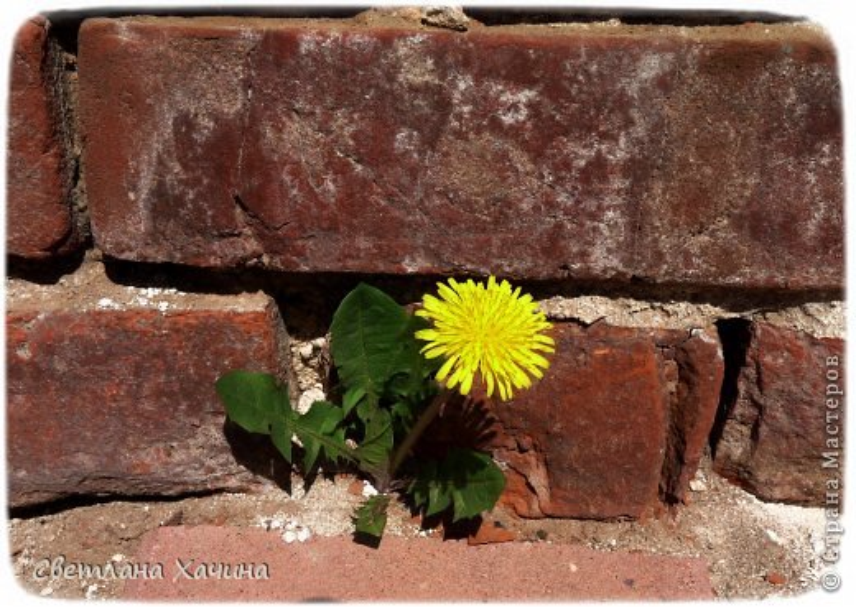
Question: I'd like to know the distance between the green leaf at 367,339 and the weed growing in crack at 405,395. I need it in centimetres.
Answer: About 2.2 cm.

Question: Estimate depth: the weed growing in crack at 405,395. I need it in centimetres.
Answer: About 31.7 cm.

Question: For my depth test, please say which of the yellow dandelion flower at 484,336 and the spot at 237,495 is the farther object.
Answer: The spot at 237,495.

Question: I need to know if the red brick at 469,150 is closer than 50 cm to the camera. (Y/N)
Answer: Y.

